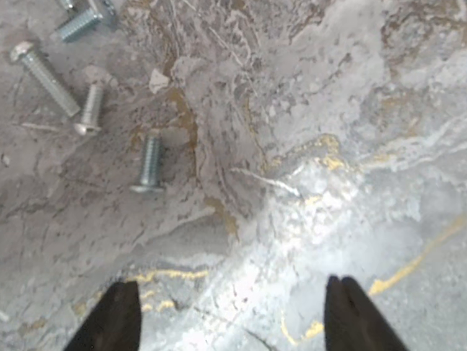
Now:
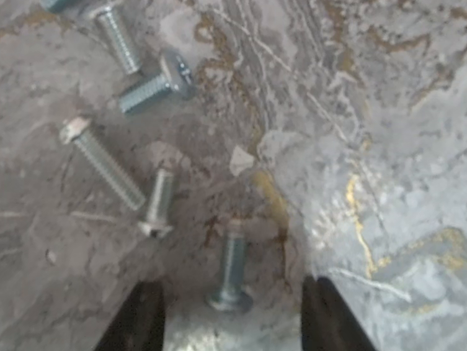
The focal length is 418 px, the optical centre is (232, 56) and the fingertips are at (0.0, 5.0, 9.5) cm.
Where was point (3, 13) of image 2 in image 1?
out of view
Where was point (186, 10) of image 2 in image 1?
out of view
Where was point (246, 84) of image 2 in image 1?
[160, 20]
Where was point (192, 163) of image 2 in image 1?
[119, 83]
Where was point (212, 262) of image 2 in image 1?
[136, 164]
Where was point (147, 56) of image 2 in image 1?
out of view
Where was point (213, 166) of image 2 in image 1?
[136, 85]
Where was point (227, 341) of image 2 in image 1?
[151, 229]
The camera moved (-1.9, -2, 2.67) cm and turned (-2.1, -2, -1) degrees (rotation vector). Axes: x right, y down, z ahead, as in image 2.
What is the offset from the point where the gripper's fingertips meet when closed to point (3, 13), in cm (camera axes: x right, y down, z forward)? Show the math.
Match in image 1: out of view, so can't triangulate
Depth by eye ≈ 8.7 cm
Right of the camera = (x - centre x) · depth / focal length = (3 - 232) · 8.7 / 418 = -4.8 cm
Down from the camera = (y - centre y) · depth / focal length = (13 - 56) · 8.7 / 418 = -0.9 cm
Offset = (right, down, depth) - fingertips = (-4.8, -0.9, 8.7) - (0.0, 5.0, 9.5) = (-4.8, -5.9, -0.8) cm
Between the fingers? no
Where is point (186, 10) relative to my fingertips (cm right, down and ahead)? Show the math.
Match in image 1: out of view, so can't triangulate
Depth by eye ≈ 9.0 cm
Right of the camera = (x - centre x) · depth / focal length = (186 - 232) · 9.0 / 418 = -1.0 cm
Down from the camera = (y - centre y) · depth / focal length = (10 - 56) · 9.0 / 418 = -1.0 cm
Offset = (right, down, depth) - fingertips = (-1.0, -1.0, 9.0) - (0.0, 5.0, 9.5) = (-1.0, -6.0, -0.5) cm
Between the fingers? no
